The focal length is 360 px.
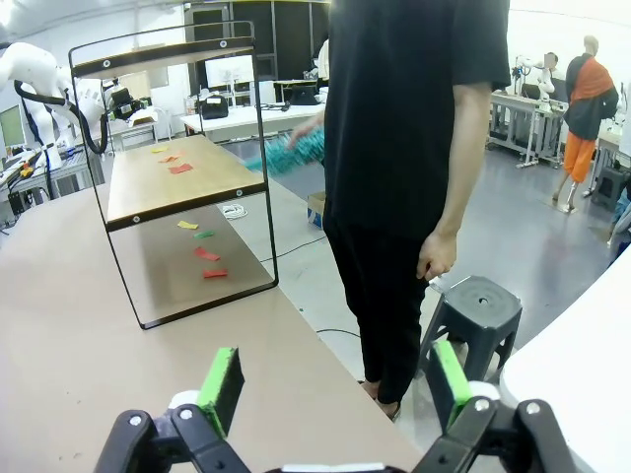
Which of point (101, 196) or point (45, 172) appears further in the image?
point (45, 172)

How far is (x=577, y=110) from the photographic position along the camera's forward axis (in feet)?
6.827

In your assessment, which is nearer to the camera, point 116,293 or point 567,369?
point 567,369

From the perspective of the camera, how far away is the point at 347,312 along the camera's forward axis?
1758mm

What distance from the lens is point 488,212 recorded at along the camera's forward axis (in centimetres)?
250.9

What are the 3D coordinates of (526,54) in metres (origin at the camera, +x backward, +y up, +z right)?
(-4.010, 2.824, 3.089)

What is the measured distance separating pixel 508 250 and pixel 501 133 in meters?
2.843

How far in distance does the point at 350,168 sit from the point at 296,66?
7.328 metres

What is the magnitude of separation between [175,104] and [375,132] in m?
5.773

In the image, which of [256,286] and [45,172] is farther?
[45,172]

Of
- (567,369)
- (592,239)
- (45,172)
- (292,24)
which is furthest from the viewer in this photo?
(292,24)

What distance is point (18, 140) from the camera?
2257mm

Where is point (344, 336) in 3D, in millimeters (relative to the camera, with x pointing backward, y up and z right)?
(-1598, -414, 129)

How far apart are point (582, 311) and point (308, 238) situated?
6.795 ft

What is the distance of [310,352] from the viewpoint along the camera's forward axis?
40.9 centimetres

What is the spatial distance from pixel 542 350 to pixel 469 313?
715 millimetres

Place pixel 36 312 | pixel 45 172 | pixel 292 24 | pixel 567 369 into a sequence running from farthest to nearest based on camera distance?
pixel 292 24, pixel 45 172, pixel 36 312, pixel 567 369

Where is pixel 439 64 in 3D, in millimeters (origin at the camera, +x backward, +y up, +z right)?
(-479, 284, 191)

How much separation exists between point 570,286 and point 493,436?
7.022 feet

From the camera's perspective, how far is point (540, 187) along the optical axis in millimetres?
2946

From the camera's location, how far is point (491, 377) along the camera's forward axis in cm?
119.1

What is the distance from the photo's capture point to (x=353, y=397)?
13.74 inches

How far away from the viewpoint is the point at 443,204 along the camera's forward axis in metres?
0.617
